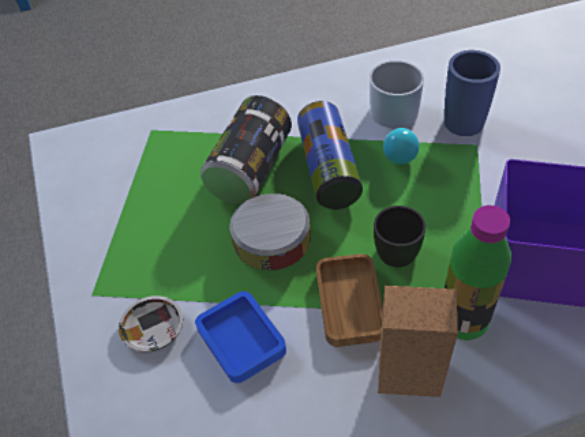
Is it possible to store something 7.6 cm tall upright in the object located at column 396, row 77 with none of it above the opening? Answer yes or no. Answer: no
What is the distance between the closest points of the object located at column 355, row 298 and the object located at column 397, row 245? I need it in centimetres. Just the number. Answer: 1.0
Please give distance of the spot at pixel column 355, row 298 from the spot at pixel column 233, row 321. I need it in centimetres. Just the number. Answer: 12.5
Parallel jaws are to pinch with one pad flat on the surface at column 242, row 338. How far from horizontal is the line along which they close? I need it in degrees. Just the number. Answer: 90
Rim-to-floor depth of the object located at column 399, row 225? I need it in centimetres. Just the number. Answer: 4.2
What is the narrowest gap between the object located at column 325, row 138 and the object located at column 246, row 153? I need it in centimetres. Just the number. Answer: 0.8
